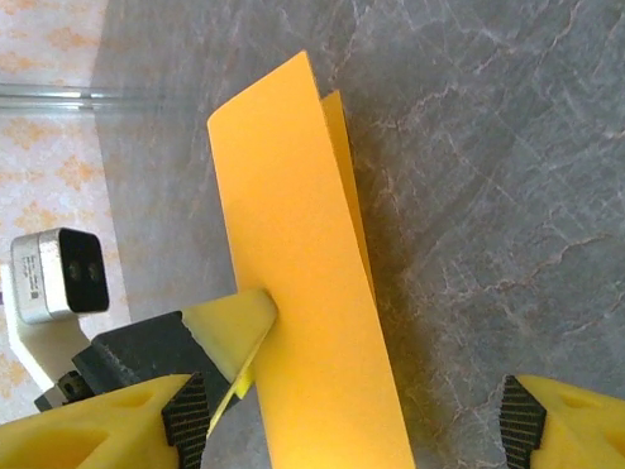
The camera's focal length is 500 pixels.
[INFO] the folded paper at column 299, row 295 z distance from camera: 21.4 cm.
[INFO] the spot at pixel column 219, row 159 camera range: 24.9 cm.
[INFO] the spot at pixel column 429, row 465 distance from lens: 20.2 cm.
